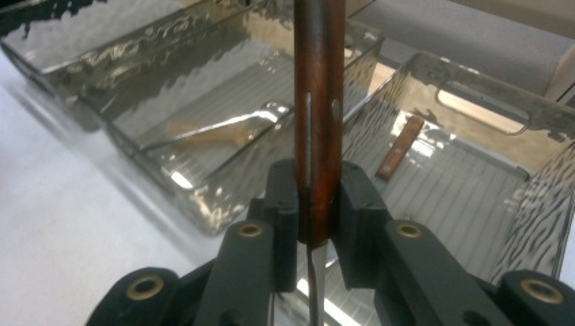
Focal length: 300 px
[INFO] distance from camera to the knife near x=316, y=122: 3.3 inches.
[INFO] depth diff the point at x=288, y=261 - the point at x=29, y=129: -9.6 inches.
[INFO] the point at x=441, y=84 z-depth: 11.8 inches.
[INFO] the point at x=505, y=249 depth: 9.4 inches.
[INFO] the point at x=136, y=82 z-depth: 11.0 inches.
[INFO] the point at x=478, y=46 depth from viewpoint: 65.8 inches.
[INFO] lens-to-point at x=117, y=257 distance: 9.3 inches.
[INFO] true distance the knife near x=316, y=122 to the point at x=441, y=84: 10.7 inches.
